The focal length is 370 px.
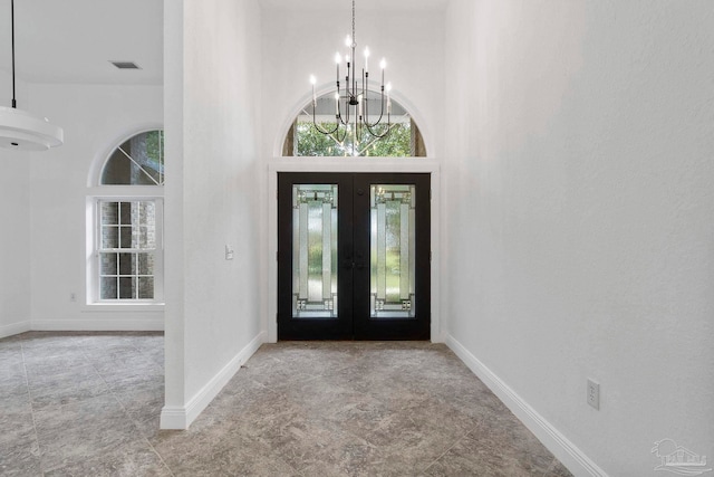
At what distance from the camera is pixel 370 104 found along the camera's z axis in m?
4.50

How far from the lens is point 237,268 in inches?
134

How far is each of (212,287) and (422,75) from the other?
3.35m

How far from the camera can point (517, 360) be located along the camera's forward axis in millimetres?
2535

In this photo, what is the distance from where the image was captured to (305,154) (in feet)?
14.7

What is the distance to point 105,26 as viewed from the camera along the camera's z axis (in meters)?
3.80

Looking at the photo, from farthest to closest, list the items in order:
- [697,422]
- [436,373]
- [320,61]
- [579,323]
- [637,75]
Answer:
[320,61]
[436,373]
[579,323]
[637,75]
[697,422]

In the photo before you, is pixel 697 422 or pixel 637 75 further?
pixel 637 75

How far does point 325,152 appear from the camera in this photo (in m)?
4.44

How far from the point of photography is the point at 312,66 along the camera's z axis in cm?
429

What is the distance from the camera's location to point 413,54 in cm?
432

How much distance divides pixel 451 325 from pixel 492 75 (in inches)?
102

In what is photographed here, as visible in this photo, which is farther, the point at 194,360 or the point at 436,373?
the point at 436,373

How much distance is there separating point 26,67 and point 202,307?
447cm

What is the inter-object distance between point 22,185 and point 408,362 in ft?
18.0

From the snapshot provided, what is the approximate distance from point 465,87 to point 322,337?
3.13 metres

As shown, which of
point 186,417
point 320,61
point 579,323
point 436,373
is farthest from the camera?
point 320,61

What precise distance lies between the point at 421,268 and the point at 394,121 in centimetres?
183

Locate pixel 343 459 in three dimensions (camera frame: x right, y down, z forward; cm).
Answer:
(-8, 123, 204)

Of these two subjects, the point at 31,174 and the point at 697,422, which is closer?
the point at 697,422

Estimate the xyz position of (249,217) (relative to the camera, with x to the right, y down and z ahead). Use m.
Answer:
(-1.13, -0.22, 3.84)

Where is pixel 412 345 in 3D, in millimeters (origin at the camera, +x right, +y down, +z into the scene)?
(632, 1226, 4180)

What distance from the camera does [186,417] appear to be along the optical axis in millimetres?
2363
